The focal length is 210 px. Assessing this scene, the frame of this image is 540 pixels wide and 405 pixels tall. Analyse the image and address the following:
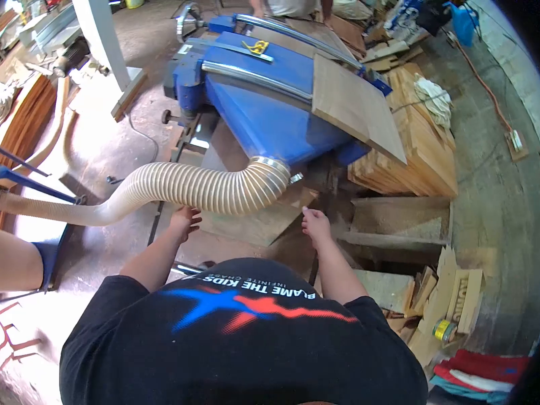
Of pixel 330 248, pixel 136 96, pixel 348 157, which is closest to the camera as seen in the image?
pixel 330 248

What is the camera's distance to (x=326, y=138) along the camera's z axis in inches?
22.05

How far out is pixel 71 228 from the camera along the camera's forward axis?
0.98m

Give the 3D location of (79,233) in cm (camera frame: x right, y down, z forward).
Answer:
(-137.1, 21.5, 101.7)

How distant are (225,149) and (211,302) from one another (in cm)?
51.4

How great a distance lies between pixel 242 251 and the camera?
143.8 centimetres

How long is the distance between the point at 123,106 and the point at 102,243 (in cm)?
111.7

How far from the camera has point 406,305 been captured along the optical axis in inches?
31.67

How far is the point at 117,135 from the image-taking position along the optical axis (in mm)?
1285

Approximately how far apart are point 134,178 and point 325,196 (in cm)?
150.4

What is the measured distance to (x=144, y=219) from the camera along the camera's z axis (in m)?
1.26

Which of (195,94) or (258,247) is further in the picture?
(258,247)

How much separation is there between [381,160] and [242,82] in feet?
3.13

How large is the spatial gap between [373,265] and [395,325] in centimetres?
74.6

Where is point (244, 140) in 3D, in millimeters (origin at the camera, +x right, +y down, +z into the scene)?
(-63, -161, 518)

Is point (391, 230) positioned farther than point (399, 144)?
Yes

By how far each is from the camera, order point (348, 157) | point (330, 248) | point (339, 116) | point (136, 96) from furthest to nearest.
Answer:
point (136, 96), point (348, 157), point (330, 248), point (339, 116)

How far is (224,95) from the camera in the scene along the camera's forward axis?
1.650 feet

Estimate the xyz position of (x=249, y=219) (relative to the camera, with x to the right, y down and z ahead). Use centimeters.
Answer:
(-11.9, 10.2, 122.4)

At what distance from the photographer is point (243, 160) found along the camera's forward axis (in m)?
0.65

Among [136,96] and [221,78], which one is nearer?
[221,78]

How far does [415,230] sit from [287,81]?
1.37 metres

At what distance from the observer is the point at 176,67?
20.74 inches
